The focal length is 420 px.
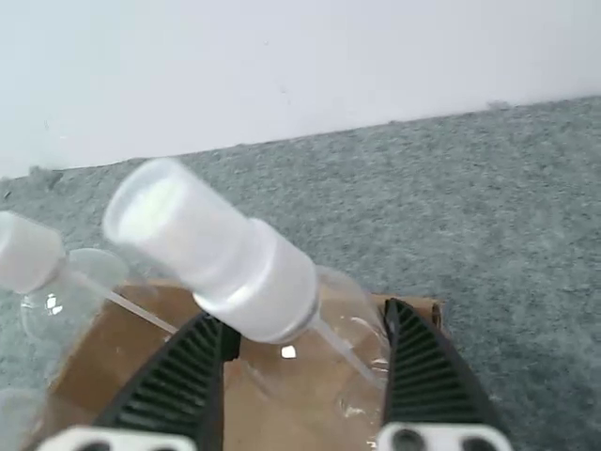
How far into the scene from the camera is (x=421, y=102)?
296 millimetres

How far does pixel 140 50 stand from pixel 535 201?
0.913 feet

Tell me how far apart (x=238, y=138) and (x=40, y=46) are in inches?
6.25

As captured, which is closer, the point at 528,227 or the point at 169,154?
the point at 528,227

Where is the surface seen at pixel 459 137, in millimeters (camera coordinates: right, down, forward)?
(100, -59, 282)

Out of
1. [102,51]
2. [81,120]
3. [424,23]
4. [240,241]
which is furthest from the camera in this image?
[81,120]

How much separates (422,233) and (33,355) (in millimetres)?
251

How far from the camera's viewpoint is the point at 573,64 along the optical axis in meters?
0.257

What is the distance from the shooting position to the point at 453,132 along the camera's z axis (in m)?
0.288

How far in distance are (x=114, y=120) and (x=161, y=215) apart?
1.054ft

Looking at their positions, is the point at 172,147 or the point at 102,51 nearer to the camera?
the point at 102,51

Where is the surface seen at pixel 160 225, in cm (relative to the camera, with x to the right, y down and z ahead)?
(-2.9, 0.0, 8.1)

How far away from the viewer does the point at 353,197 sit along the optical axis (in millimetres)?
274

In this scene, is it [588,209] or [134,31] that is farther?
[134,31]

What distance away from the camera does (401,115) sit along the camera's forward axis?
306 millimetres

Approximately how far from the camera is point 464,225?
0.233 metres

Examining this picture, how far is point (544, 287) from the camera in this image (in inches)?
7.74

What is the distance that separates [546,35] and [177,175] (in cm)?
25.2

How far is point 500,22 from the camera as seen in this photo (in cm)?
24.7

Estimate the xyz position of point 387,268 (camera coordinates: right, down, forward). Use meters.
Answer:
(0.042, 0.023, 0.230)

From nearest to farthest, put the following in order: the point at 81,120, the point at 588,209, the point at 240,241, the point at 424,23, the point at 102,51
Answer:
the point at 240,241 → the point at 588,209 → the point at 424,23 → the point at 102,51 → the point at 81,120

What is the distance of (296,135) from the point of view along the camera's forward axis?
0.335 metres

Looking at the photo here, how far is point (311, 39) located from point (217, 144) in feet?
0.406
